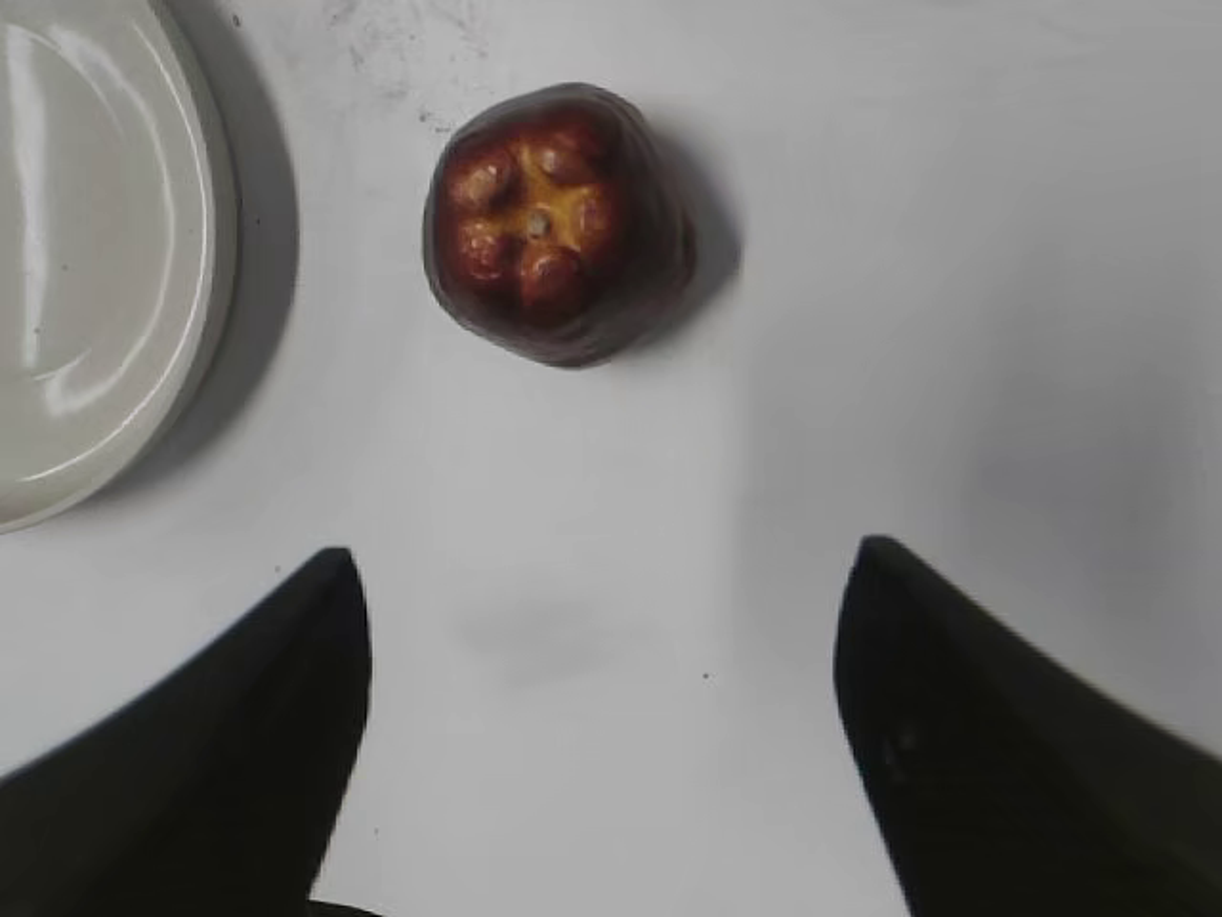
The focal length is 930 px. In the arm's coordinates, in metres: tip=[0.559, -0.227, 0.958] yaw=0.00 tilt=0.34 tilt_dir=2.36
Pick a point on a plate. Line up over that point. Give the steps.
Plate: pixel (117, 182)
Spot straight below the gripper: (731, 406)
Error right in the image ≈ -0.188 m
Error up in the image ≈ 0.065 m
Image right, in the arm's axes = (cos(yaw), sin(yaw)) = (cos(0.00), sin(0.00)) = (1.000, 0.000)
Image up, in the arm's axes = (-sin(yaw), cos(yaw)) = (0.000, 1.000)
Move = error right × image right + error up × image up = -0.188 × (1.000, 0.000) + 0.065 × (0.000, 1.000) = (-0.188, 0.065) m
Target = tip + move = (0.559, -0.227) + (-0.188, 0.065) = (0.371, -0.162) m
Distance to move = √((-0.188)² + 0.065²) = 0.199 m
Lined up already (within 0.02 m)? 0.199 ≥ 0.02, so no
